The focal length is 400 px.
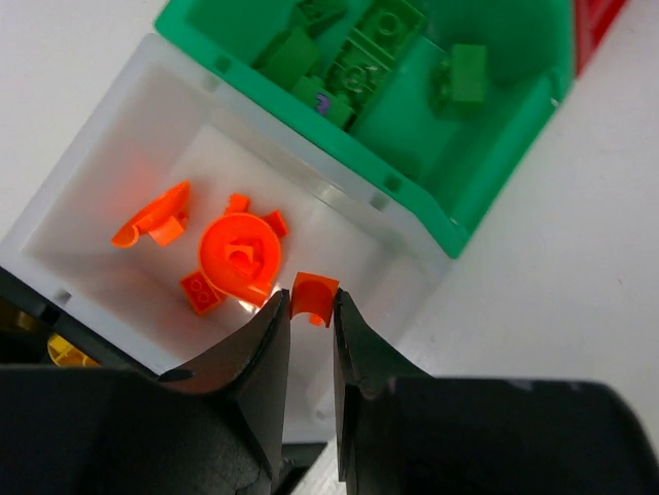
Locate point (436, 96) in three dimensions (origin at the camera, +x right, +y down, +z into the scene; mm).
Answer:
(63, -90, 235)

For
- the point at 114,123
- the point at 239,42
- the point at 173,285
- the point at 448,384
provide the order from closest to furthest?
the point at 448,384
the point at 114,123
the point at 239,42
the point at 173,285

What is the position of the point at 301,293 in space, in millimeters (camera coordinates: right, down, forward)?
(-10, 16, 148)

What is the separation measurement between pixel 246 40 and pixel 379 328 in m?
0.177

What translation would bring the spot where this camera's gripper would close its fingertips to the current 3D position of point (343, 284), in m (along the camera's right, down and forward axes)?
(0.015, 0.003, 0.101)

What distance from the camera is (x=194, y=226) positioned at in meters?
0.248

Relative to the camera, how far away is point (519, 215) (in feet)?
0.837

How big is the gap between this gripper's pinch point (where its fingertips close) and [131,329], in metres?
0.085

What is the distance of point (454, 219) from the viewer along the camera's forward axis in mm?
207

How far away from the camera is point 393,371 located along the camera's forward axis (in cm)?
7.7

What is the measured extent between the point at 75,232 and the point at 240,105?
10.2cm

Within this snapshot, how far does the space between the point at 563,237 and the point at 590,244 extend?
0.72 inches

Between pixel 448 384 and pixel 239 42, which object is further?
pixel 239 42

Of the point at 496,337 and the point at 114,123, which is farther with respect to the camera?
the point at 496,337

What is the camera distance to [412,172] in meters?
0.249

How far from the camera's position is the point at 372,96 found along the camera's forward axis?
0.742 ft

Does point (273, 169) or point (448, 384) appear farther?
point (273, 169)

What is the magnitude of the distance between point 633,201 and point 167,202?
0.938ft

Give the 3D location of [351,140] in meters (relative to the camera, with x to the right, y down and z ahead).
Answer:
(0.010, -0.047, 0.173)

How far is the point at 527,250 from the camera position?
25.5cm

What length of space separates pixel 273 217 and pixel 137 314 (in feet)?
0.308

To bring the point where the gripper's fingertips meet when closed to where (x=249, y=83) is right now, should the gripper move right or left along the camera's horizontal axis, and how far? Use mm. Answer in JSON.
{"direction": "left", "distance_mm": 28}

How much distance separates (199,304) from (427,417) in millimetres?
225

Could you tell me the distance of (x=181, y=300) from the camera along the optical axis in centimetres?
24.4

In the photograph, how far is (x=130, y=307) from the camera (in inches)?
7.41

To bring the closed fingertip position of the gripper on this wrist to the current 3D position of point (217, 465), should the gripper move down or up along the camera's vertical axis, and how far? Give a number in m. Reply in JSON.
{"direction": "down", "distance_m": 0.018}

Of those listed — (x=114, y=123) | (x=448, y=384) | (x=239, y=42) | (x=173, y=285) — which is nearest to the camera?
(x=448, y=384)
